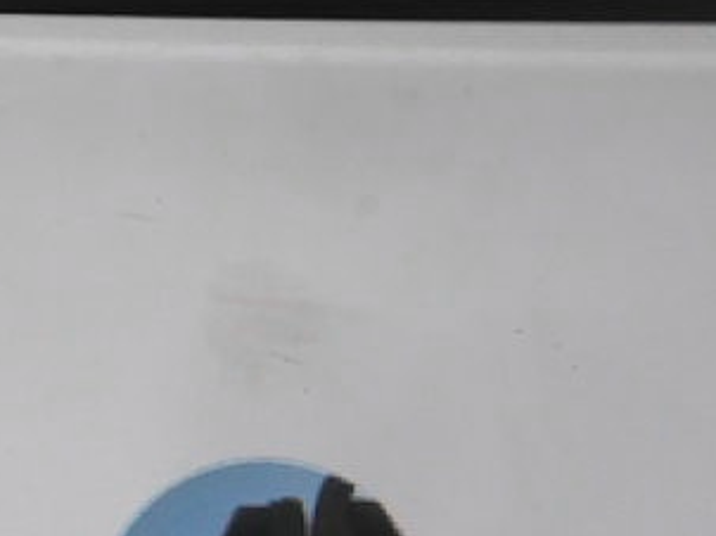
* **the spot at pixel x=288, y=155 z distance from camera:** 41 cm
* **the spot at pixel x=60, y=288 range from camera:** 38 cm
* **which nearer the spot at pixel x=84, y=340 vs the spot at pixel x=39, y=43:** the spot at pixel x=84, y=340
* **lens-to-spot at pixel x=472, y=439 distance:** 37 cm
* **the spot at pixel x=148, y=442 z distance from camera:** 36 cm
